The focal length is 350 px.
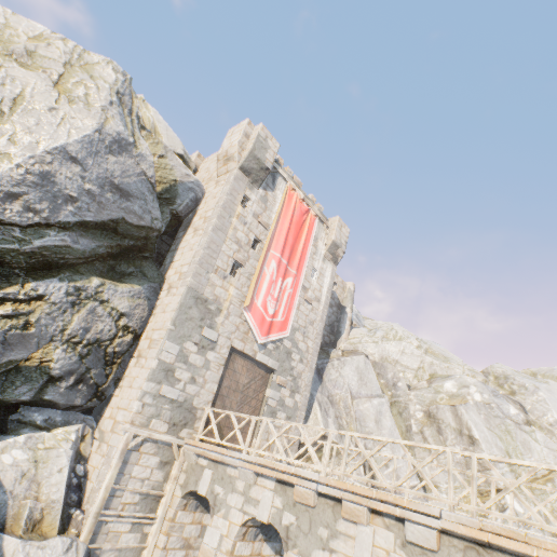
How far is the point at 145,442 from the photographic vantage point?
11700 millimetres

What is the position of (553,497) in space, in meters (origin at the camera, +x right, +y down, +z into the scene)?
(7.33, 5.83, 8.62)

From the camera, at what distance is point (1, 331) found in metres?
9.59

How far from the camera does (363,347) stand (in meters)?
26.2

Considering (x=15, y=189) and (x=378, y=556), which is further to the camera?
(x=15, y=189)

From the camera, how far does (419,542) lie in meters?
6.67

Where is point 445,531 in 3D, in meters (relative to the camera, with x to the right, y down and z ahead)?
(3.31, 5.02, 6.48)

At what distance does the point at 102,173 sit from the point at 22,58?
15.5 ft

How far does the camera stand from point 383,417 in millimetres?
21403

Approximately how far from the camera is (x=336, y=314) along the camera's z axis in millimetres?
26835

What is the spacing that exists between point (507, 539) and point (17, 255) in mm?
13223

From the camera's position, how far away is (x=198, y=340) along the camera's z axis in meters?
13.8

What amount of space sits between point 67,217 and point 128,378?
5.96 m

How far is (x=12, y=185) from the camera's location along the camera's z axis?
31.6ft

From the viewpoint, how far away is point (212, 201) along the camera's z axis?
16619 mm

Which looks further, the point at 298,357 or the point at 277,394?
the point at 298,357

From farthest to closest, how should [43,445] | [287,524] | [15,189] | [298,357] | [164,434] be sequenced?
[298,357] > [164,434] > [43,445] > [15,189] > [287,524]

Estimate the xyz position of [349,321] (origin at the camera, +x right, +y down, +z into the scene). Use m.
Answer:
(5.66, 3.41, 27.03)

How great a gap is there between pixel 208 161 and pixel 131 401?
13.5m

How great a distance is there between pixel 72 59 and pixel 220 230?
8.17m

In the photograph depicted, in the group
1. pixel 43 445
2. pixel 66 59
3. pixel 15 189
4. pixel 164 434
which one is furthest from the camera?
pixel 66 59

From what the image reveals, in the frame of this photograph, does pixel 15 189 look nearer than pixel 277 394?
Yes

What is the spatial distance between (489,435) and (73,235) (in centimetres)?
2468
